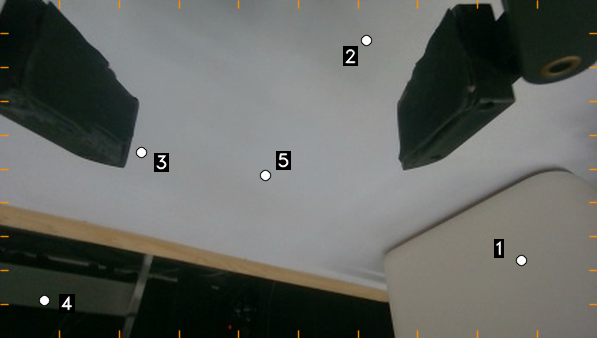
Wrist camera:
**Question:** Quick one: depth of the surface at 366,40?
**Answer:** 7.6 inches.

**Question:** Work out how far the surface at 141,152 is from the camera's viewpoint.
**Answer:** About 10.5 inches from the camera.

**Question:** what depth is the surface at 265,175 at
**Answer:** Approximately 11.6 inches.

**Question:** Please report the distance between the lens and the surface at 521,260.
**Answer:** Looks like 10.7 inches.

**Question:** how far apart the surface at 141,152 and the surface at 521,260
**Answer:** About 13.8 inches, straight-line.

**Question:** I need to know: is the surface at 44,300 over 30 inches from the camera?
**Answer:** Yes

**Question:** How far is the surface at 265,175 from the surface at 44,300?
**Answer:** 71.5 inches

